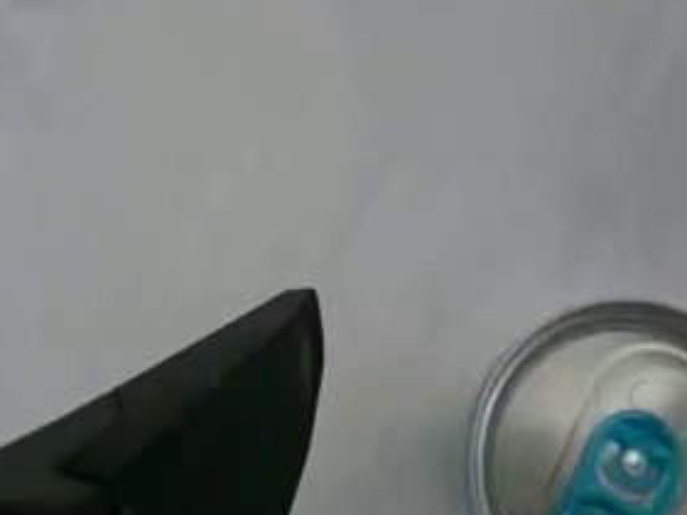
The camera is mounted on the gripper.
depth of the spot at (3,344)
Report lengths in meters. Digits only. 0.282
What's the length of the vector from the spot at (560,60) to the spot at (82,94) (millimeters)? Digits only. 175
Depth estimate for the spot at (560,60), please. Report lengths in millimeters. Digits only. 290
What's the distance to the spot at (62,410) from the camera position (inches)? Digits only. 10.8
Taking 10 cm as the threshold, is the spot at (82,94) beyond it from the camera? yes
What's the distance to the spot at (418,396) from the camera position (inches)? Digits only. 10.4
